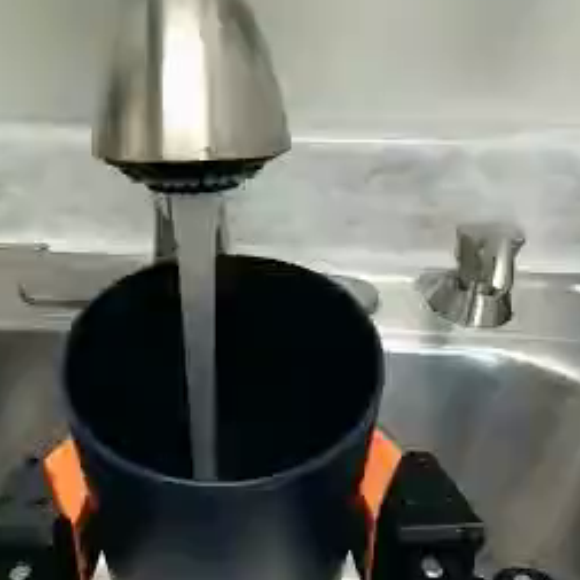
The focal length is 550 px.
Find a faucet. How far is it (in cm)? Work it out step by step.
Location: (466, 294)
Opposite edges: (460, 324), (478, 223)
Apparent size = sqrt((478 - 460)^2 + (324 - 223)^2) = 103 px
True size ≈ 6.9 cm
Distance from the camera = focal length * true size / apparent size = 550 * 6.9 / 103 = 36.8 cm
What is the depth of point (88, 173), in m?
0.449
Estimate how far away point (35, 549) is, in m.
0.123
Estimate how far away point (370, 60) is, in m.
0.402
